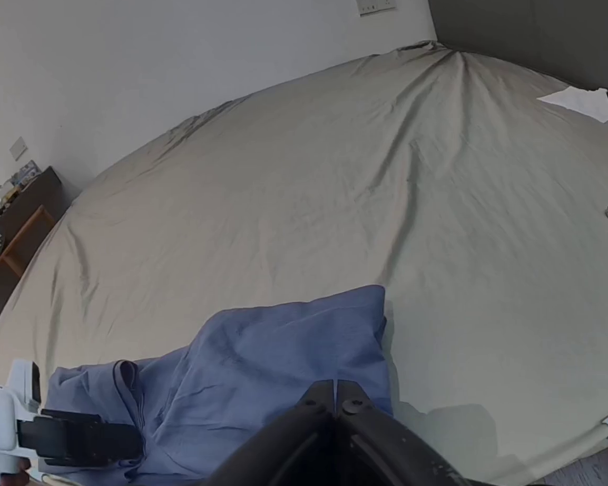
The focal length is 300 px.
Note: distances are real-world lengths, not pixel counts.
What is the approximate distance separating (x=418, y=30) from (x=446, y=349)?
1.489 meters

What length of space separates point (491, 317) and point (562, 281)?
0.278 feet

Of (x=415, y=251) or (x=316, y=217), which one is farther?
(x=316, y=217)

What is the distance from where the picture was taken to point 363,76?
3.040ft

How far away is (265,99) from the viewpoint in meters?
1.094

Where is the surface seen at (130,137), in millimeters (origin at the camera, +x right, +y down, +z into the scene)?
(-951, -568, 1407)

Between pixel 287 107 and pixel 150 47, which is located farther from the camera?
pixel 150 47

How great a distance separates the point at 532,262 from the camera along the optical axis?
23.3cm

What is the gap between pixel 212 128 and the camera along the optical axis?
1.057 meters

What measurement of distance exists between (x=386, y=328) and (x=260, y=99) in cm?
113.8

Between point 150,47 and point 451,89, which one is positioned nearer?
point 451,89

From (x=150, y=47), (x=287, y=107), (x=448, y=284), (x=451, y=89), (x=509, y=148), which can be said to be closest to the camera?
(x=448, y=284)

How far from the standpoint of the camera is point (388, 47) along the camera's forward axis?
1190mm

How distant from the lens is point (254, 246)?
405mm

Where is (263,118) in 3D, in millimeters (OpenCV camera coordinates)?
(-132, -385, 880)

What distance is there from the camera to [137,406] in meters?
0.248

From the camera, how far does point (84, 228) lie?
838 mm

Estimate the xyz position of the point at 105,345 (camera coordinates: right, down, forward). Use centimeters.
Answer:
(-30.1, 14.7, 37.1)

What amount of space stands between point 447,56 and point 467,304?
1042mm

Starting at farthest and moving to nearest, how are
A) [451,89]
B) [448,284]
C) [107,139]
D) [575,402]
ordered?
[107,139], [451,89], [448,284], [575,402]

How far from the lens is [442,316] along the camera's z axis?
0.776ft

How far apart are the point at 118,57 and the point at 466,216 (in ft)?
5.399

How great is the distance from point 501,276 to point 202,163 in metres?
0.744
